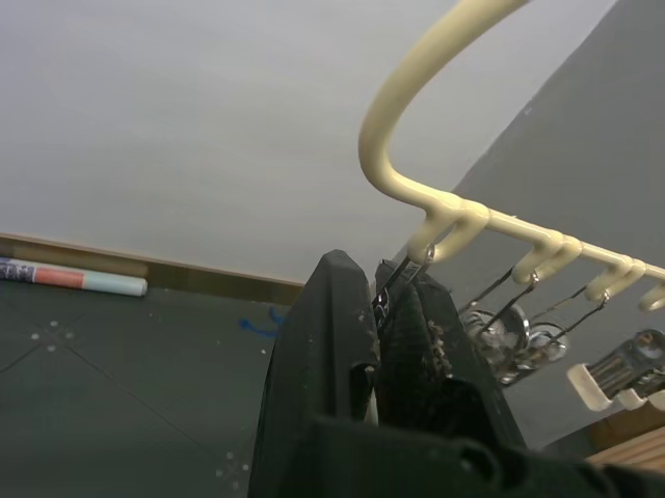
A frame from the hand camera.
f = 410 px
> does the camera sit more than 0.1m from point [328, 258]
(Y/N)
N
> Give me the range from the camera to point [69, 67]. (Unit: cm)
About 58.7cm
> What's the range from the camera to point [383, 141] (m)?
About 0.079m
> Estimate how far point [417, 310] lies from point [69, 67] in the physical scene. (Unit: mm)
About 703mm
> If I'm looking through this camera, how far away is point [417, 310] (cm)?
About 7.5cm
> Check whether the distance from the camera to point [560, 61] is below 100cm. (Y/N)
Y
